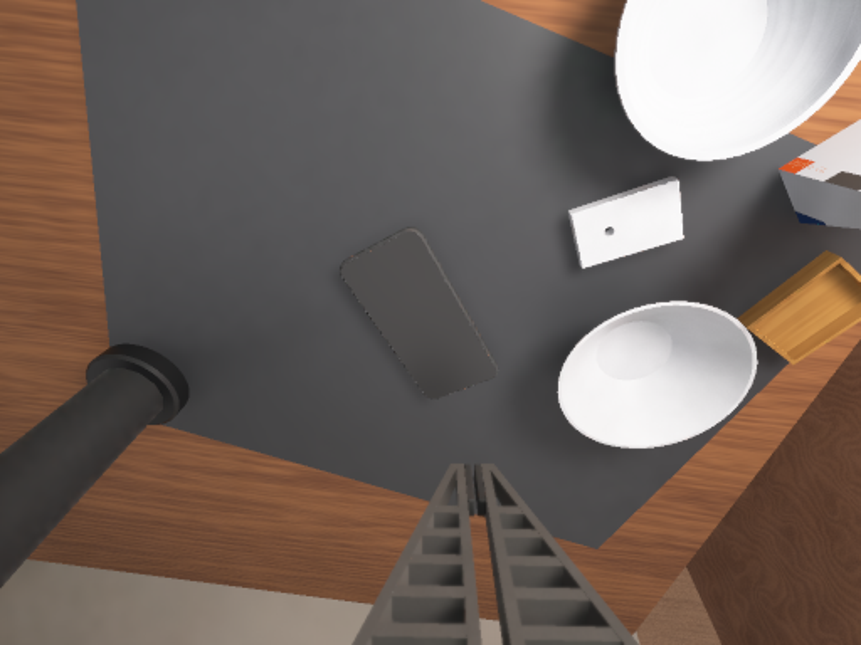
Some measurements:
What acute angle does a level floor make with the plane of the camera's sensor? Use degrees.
31 deg
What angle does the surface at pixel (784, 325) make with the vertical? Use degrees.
90 deg
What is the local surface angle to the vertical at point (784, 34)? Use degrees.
47 deg
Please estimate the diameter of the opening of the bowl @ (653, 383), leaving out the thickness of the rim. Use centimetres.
13.6 centimeters
